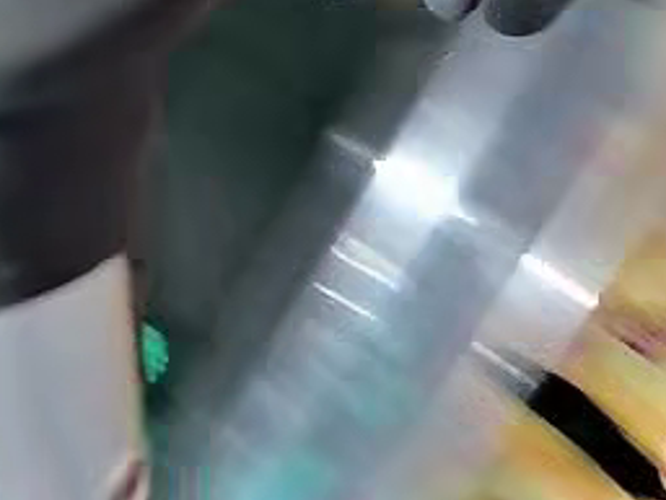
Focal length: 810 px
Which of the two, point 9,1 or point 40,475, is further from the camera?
point 40,475
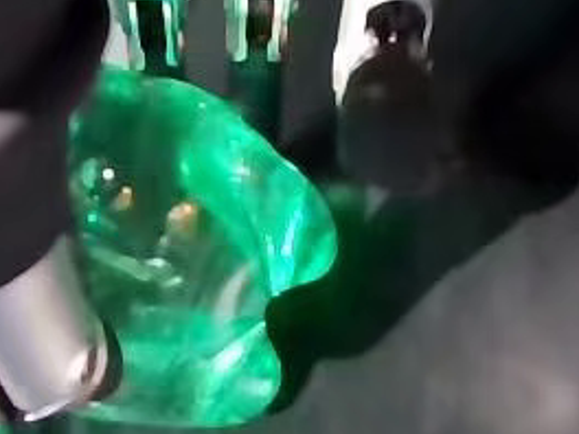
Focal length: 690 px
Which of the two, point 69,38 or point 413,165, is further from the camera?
point 413,165
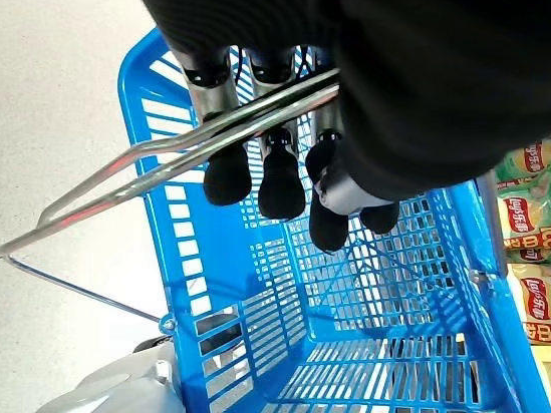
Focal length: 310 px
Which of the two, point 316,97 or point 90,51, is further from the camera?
point 90,51
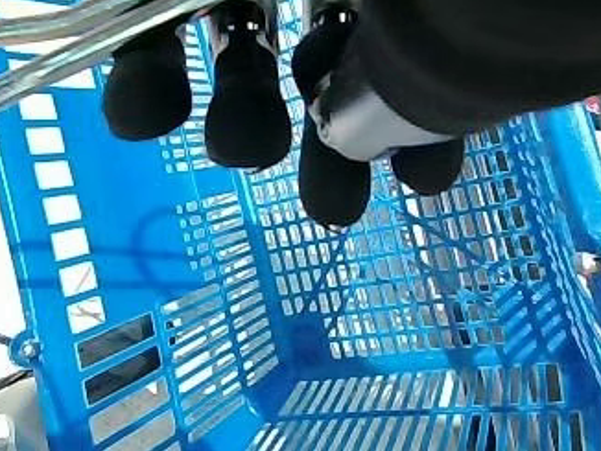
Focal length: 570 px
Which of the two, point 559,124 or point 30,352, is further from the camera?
point 30,352
